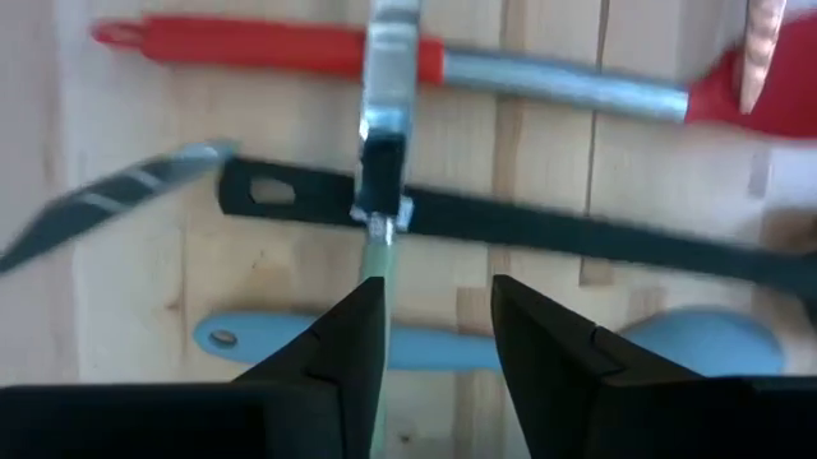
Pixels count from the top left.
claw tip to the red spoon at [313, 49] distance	4.2 in.
